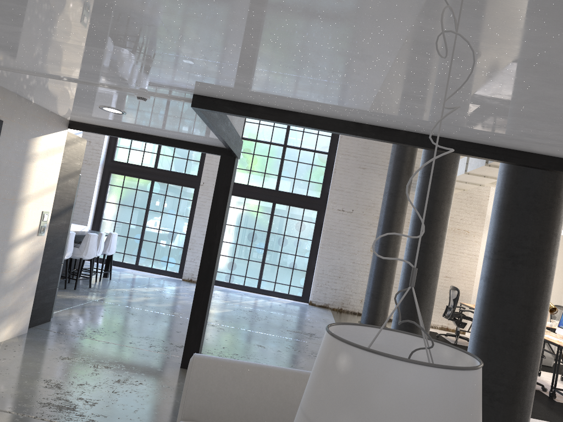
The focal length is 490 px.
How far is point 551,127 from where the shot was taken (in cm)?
243

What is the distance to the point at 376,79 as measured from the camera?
2.21m

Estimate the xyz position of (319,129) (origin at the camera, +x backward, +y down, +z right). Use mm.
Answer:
(-3066, -557, 237)

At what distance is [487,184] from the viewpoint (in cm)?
900

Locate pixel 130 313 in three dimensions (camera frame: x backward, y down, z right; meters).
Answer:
(-6.94, 1.35, -2.15)

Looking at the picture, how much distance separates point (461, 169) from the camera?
807 cm

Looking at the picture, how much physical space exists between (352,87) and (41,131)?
354 cm

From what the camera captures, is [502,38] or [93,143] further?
[93,143]

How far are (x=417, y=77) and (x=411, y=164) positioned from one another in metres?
8.14

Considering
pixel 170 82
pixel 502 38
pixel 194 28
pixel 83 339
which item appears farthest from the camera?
pixel 83 339

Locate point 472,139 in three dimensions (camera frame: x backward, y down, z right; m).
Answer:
(-2.95, -0.48, 1.15)

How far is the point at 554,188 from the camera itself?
3.70m

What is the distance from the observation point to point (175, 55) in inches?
94.5

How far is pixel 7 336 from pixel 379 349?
15.4ft

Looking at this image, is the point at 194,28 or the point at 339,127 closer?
the point at 194,28

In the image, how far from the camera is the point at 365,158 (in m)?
11.4

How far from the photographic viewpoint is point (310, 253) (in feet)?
38.0

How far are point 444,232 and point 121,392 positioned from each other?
4.75 m

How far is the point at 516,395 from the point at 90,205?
10.3 m

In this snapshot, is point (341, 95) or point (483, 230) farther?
point (483, 230)

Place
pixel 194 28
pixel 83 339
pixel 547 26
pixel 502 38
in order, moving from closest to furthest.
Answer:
pixel 547 26 < pixel 502 38 < pixel 194 28 < pixel 83 339

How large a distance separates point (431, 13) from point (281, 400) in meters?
1.96

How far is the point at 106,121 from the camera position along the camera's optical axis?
15.7 ft
